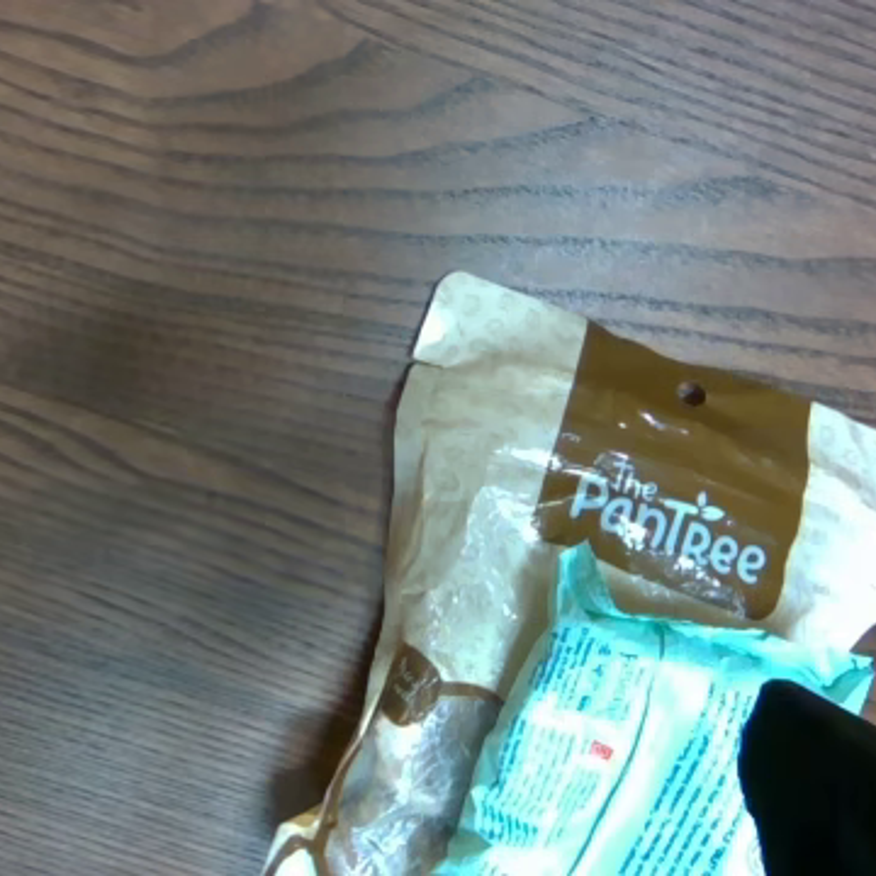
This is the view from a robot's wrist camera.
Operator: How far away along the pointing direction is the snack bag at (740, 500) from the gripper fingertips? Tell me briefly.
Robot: Close to 11.1 cm.
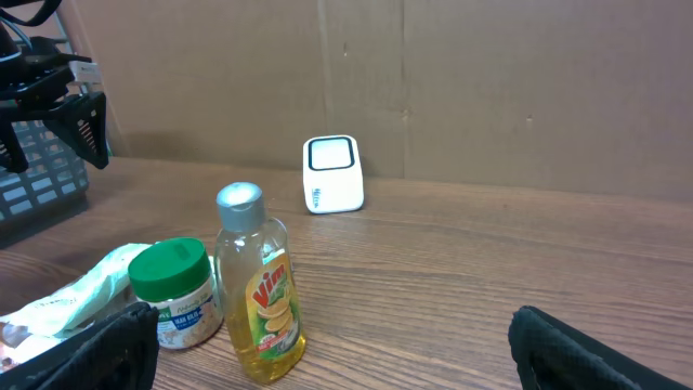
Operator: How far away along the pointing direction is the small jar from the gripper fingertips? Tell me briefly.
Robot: Close to 17.0 cm.
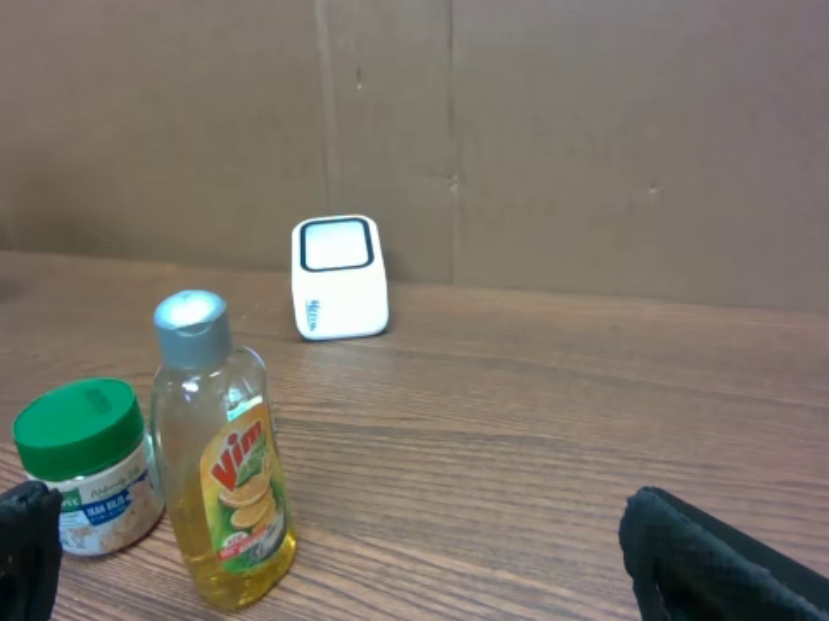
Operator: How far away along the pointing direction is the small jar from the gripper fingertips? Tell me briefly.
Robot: Close to 16.3 cm.
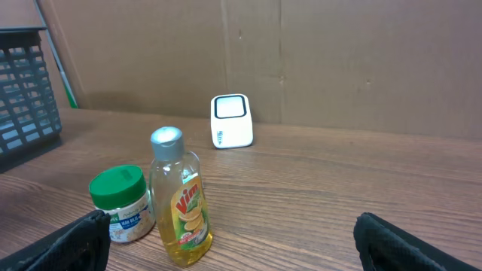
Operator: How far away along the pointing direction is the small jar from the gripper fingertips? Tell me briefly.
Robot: Close to 16.4 cm.
